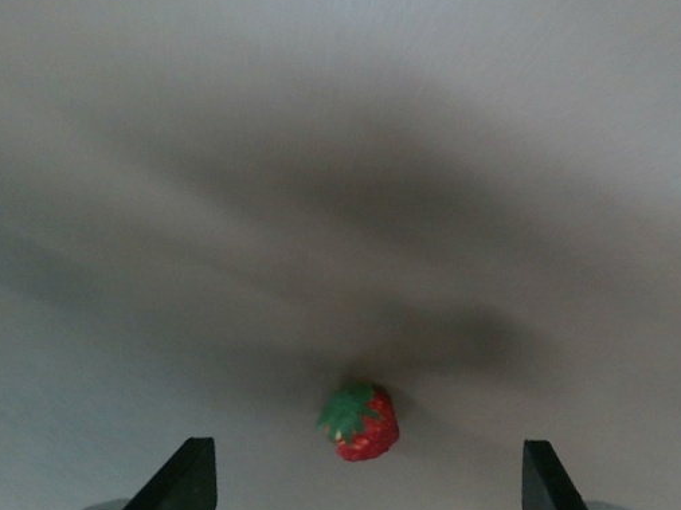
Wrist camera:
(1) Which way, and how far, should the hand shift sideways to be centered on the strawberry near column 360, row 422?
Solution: 0.7 cm to the left
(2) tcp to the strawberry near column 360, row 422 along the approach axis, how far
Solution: 4.8 cm
